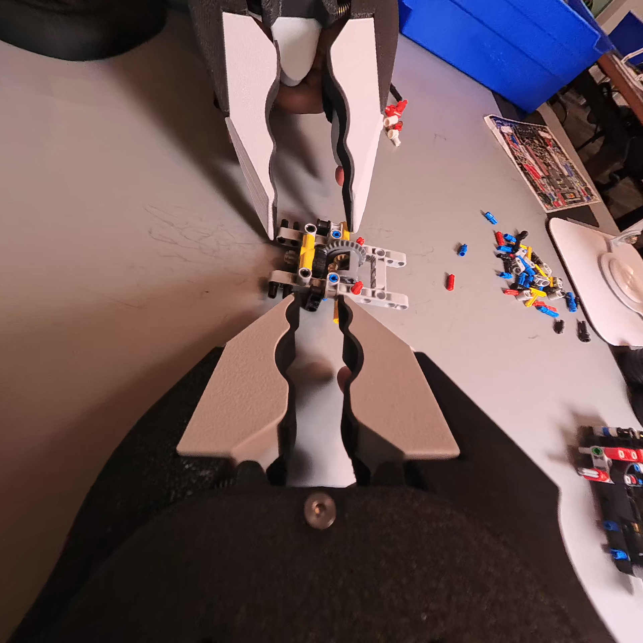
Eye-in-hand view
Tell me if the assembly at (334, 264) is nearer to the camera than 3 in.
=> no
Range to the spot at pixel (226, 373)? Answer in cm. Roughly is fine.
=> 8 cm
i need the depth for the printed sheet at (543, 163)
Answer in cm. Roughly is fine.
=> 40 cm
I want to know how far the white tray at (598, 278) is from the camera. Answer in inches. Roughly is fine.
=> 13 in
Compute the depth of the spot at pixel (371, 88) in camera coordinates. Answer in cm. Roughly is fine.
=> 15 cm
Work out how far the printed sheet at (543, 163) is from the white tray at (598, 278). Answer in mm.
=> 197 mm
